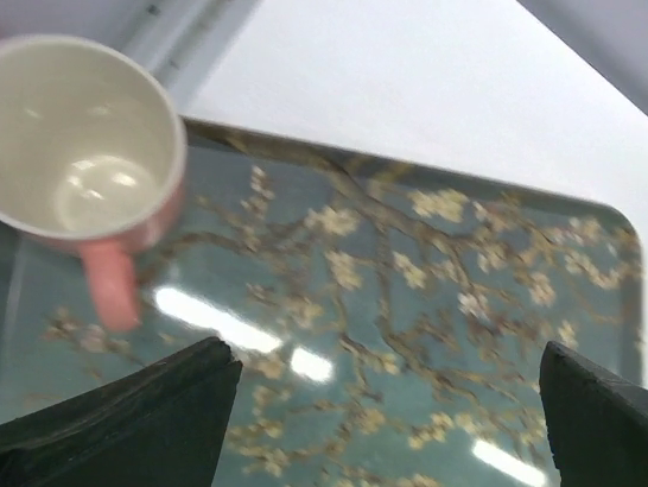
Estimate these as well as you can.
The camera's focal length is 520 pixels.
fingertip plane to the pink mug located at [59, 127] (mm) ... 125
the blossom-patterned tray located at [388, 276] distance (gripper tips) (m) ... 0.21
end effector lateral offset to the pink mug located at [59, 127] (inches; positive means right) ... -6
